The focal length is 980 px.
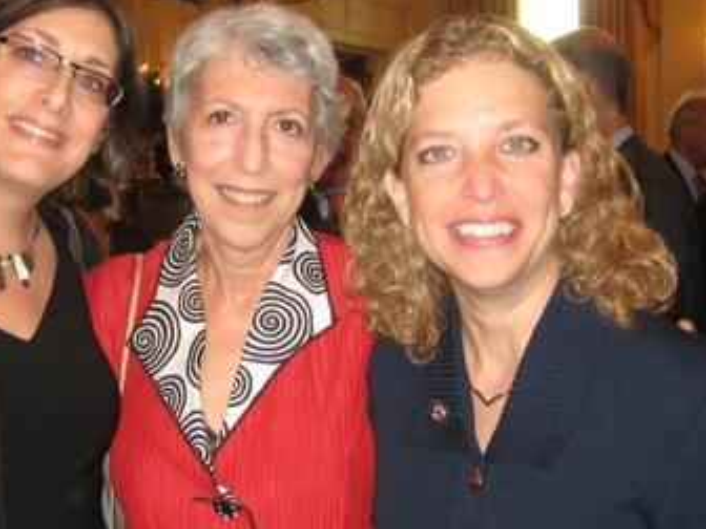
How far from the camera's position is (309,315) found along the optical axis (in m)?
1.73

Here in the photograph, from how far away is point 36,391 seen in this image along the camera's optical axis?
1585 millimetres

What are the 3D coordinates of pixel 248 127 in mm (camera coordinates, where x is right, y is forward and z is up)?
(-185, 1718, 244)

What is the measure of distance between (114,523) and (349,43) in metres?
8.75

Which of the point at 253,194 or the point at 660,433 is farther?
the point at 253,194

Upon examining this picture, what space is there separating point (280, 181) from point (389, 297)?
0.92 ft

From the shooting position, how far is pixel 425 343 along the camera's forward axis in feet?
5.37

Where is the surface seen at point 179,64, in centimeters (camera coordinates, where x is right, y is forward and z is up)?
(-33, 182, 38)

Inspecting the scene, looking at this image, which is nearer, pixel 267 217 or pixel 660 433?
pixel 660 433

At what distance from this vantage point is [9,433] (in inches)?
60.6

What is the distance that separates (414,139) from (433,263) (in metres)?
0.21

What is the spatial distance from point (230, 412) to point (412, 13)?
9.97 metres

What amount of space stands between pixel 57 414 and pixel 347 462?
0.48 m

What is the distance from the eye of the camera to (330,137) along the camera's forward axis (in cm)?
187

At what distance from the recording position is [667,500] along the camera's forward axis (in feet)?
4.47

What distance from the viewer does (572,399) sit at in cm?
143

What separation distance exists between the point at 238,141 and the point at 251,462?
553 mm

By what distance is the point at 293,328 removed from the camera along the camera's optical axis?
1705mm

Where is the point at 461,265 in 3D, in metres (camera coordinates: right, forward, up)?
(0.16, 1.45, 0.00)

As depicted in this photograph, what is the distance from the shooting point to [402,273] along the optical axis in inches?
66.1

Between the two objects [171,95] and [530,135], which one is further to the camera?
[171,95]
